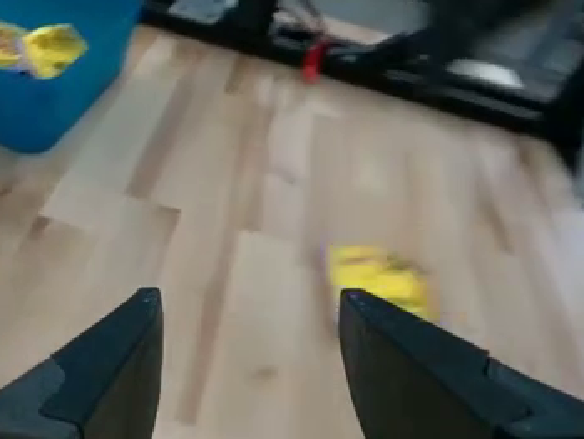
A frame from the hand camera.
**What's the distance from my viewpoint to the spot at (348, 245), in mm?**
Approximately 412 millimeters.

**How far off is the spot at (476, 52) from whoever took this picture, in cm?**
Approximately 29.7 centimeters.

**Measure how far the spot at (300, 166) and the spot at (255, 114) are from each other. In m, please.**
Approximately 0.078 meters.

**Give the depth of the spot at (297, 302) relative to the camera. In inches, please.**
Approximately 14.0 inches.

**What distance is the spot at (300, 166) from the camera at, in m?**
Approximately 0.470 meters.

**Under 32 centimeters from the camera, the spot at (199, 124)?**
Nope.

